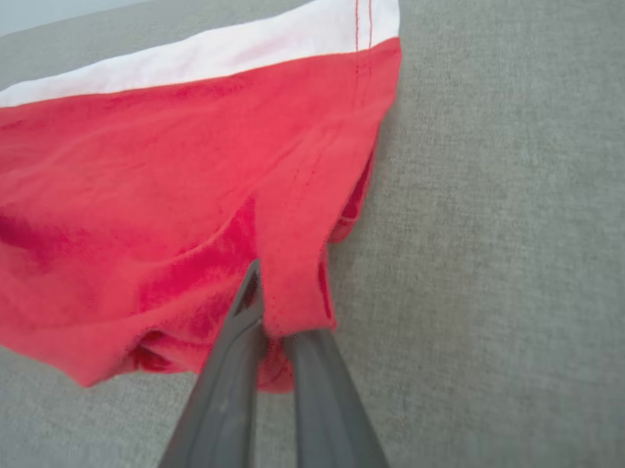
Input: At what distance from the camera does the surface at (x=526, y=109) appear? [metres] Answer in JSON.
Output: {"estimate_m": 0.126}
Input: In this picture, how far from the camera is the surface at (x=183, y=199)? [metres] Answer in JSON.
Output: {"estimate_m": 0.125}
Input: How far from the camera would you say the surface at (x=548, y=37) is? [metres] Answer in JSON.
Output: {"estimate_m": 0.141}
Input: For my depth test, please say which of the surface at (x=534, y=71) and the surface at (x=160, y=406) is the farther object. Answer in JSON.
Output: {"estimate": "surface at (x=534, y=71)"}
Input: How far does the surface at (x=534, y=71) sit from the surface at (x=548, y=37)? [metres] Answer in JSON.
Output: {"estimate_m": 0.024}
Input: The surface at (x=621, y=93) closer than 0.2 m to the lens? Answer in JSON.
Output: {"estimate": true}
Input: the depth at the surface at (x=88, y=189)? [metres] Answer in JSON.
Output: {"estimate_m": 0.130}
Input: Judging from the image, how far is the surface at (x=526, y=109) from the surface at (x=88, y=189)? [metres] Answer in JSON.
Output: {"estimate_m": 0.182}
